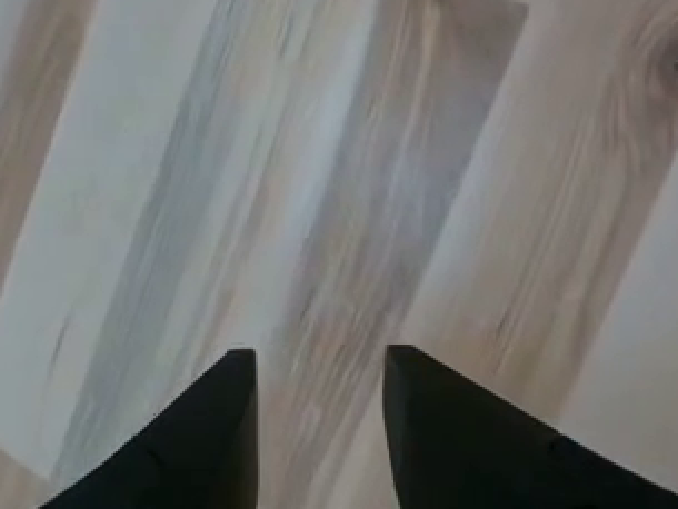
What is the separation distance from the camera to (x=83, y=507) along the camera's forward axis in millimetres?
59

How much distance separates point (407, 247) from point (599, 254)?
0.046m

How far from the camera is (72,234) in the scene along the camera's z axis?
22.9cm

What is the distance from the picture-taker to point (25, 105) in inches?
9.29

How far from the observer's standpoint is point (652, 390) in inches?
6.99

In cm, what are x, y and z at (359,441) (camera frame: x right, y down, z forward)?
(0.5, 5.1, 19.9)

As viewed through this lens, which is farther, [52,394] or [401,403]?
[52,394]

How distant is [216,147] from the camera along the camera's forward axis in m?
0.213

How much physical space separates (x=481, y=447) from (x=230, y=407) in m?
0.027

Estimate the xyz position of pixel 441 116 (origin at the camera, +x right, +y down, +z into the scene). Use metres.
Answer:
(0.026, -0.036, 0.193)

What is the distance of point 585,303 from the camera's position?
182 millimetres

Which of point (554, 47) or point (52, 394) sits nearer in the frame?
point (554, 47)

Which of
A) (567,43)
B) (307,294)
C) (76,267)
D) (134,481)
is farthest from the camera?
(76,267)

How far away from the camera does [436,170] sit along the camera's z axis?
0.194 metres

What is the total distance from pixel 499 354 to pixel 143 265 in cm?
10.9

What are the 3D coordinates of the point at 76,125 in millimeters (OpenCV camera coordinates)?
(-87, -43, 229)

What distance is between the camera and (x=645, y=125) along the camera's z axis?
0.179 m

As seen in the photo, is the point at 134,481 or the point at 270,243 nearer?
the point at 134,481

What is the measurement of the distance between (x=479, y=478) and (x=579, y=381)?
0.119 meters

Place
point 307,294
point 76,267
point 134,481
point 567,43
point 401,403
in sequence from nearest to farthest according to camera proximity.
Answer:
point 134,481, point 401,403, point 567,43, point 307,294, point 76,267

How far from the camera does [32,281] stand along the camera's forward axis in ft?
0.768

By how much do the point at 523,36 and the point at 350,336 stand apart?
8.9 centimetres

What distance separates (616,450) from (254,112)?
13.0cm
